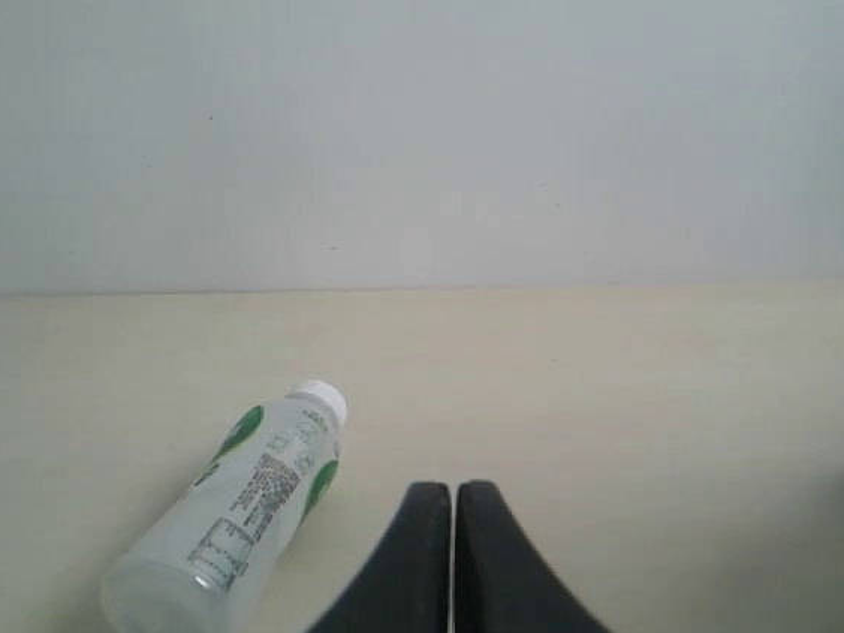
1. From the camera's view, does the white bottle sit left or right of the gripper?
Left
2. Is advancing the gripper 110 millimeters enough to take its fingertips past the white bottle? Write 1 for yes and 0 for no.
0
